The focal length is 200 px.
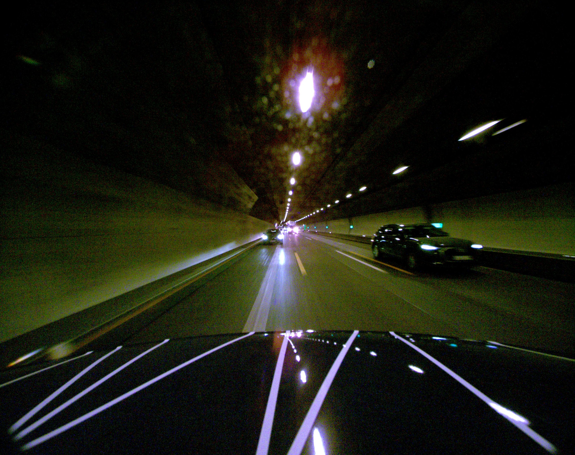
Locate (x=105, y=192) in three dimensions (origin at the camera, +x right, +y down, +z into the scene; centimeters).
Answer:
(-419, -85, 461)

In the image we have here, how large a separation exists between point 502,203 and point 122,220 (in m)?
16.6

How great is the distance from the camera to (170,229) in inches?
288

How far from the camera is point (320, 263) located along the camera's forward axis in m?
9.09

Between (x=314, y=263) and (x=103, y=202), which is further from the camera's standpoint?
(x=314, y=263)

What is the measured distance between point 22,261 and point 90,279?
1118 mm

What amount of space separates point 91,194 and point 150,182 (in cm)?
175

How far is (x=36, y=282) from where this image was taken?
10.8 ft

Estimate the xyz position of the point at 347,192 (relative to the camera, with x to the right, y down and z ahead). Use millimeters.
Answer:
(6251, -3894, 21396)

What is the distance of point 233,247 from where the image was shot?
1492 cm

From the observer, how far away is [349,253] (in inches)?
473

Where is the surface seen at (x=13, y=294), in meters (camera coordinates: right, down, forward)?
(-4.07, 0.96, 2.99)

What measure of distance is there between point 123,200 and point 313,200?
2470cm

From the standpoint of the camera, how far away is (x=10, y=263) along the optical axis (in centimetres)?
303

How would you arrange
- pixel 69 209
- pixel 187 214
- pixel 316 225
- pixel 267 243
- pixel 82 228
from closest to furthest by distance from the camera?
pixel 69 209, pixel 82 228, pixel 187 214, pixel 267 243, pixel 316 225

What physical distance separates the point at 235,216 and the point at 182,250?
8.73 metres

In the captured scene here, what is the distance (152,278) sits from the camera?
19.3 feet

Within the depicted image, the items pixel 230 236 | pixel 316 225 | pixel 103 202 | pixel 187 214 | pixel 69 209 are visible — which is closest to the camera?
pixel 69 209

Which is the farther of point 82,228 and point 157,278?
point 157,278

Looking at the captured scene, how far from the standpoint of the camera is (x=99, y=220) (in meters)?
4.53

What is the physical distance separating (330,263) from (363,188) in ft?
37.2

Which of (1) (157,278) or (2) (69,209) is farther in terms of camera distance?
(1) (157,278)

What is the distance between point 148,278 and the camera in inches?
225
